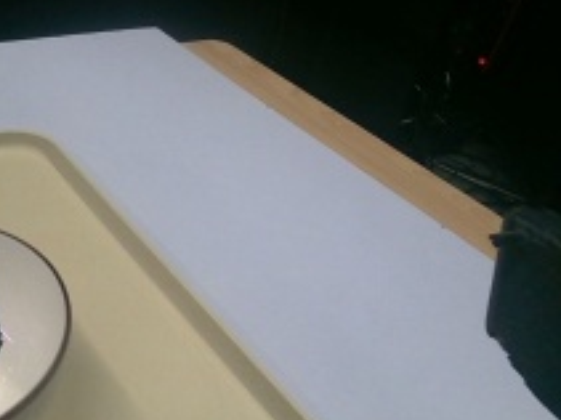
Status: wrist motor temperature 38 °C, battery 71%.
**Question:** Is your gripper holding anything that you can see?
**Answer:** Nothing that I can see

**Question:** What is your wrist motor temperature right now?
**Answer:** 38 °C

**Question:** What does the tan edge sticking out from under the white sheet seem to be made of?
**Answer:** Wood, or something wood-like

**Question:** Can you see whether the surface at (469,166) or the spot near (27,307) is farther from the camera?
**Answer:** The surface at (469,166)

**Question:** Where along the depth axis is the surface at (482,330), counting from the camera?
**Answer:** Approximately 38 cm

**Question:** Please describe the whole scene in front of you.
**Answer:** I see a tan, wood-like surface mostly covered by a flat white sheet, with part of a pale yellow tray lying on it. A round, whitish object with a dark rim sits on the tray at the left, cut off by the edge of the view. The background is very dark with a small red light, and a dark teal shape juts in at the right.

